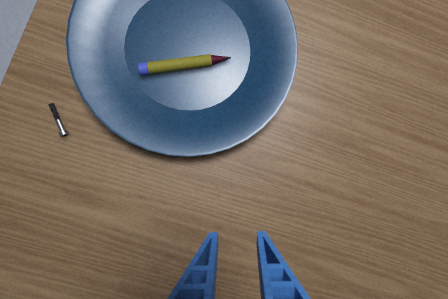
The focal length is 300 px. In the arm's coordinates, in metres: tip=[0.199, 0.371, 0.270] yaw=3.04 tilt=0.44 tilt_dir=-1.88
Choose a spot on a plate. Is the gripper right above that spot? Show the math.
Plate: at (181, 24)
Spot straight below the gripper: (219, 194)
Gap right in the picture ≈ -0.043 m
Gap up in the picture ≈ 0.200 m
Picture right, in the arm's axes = (cos(yaw), sin(yaw)) = (cos(3.04), sin(3.04)) = (-0.995, 0.101)
Picture up, in the arm's axes = (-sin(yaw), cos(yaw)) = (-0.101, -0.995)
Move = gap right × picture right + gap up × picture up = -0.043 × (-0.995, 0.101) + 0.200 × (-0.101, -0.995) = (0.023, -0.203) m
New position = tip + move = (0.199, 0.371) + (0.023, -0.203) = (0.222, 0.168) m
Length of the move = √(0.023² + (-0.203)²) = 0.204 m
Lined up (within 0.02 m)? 0.204 ≥ 0.02, so no
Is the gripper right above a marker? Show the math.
Marker: at (179, 64)
Spot straight below the gripper: (219, 194)
Gap right in the picture ≈ -0.044 m
Gap up in the picture ≈ 0.146 m
Picture right, in the arm's axes = (cos(yaw), sin(yaw)) = (cos(3.04), sin(3.04)) = (-0.995, 0.101)
Picture up, in the arm's axes = (-sin(yaw), cos(yaw)) = (-0.101, -0.995)
Move = gap right × picture right + gap up × picture up = -0.044 × (-0.995, 0.101) + 0.146 × (-0.101, -0.995) = (0.029, -0.150) m
New position = tip + move = (0.199, 0.371) + (0.029, -0.150) = (0.228, 0.221) m
Length of the move = √(0.029² + (-0.150)²) = 0.153 m
Lined up (within 0.02 m)? 0.153 ≥ 0.02, so no
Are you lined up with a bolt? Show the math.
Bolt: at (58, 121)
Spot straight below the gripper: (219, 194)
Gap right in the picture ≈ -0.173 m
Gap up in the picture ≈ 0.084 m
Picture right, in the arm's axes = (cos(yaw), sin(yaw)) = (cos(3.04), sin(3.04)) = (-0.995, 0.101)
Picture up, in the arm's axes = (-sin(yaw), cos(yaw)) = (-0.101, -0.995)
Move = gap right × picture right + gap up × picture up = -0.173 × (-0.995, 0.101) + 0.084 × (-0.101, -0.995) = (0.164, -0.101) m
New position = tip + move = (0.199, 0.371) + (0.164, -0.101) = (0.363, 0.270) m
Length of the move = √(0.164² + (-0.101)²) = 0.193 m
Lined up (within 0.02 m)? 0.193 ≥ 0.02, so no
